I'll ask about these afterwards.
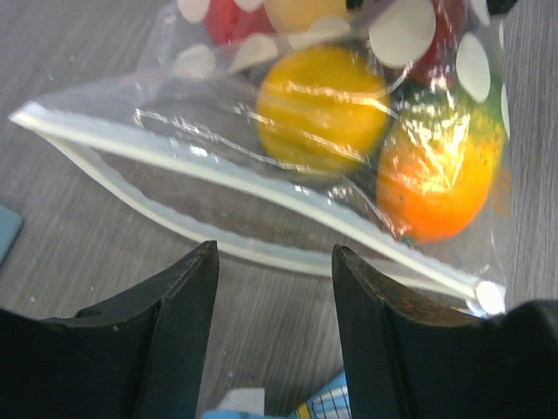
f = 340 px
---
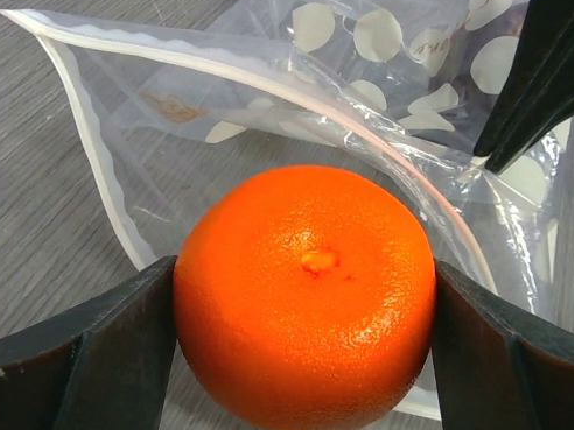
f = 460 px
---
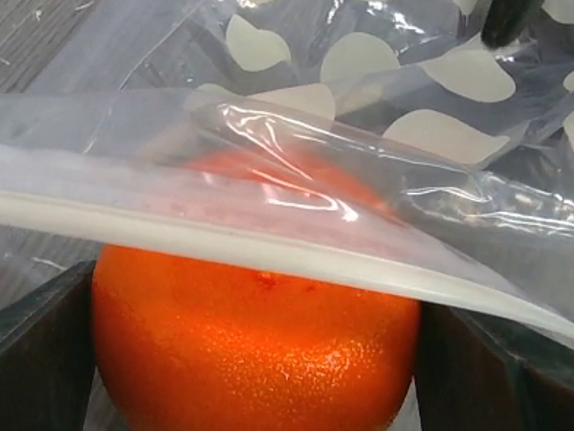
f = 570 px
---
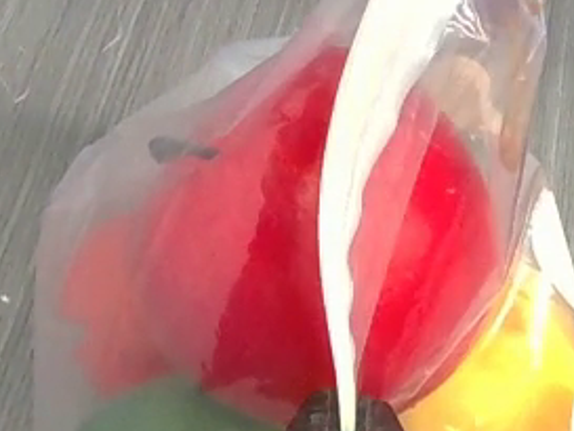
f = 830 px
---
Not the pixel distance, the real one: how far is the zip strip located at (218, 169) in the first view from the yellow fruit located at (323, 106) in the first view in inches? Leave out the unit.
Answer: 2.5
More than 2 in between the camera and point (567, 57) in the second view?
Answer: yes
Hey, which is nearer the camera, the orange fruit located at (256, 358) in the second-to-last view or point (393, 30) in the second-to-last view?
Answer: orange fruit located at (256, 358) in the second-to-last view
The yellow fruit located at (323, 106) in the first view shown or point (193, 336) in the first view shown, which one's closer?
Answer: point (193, 336) in the first view shown
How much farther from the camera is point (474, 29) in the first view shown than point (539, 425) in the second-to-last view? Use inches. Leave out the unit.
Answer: 3.0
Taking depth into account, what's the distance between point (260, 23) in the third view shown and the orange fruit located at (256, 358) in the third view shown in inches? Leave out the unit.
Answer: 6.2
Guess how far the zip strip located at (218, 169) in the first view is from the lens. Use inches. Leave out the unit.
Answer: 5.2
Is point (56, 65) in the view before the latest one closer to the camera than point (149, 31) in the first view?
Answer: yes
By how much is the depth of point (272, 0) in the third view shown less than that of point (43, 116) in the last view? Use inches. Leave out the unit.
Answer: 5.8
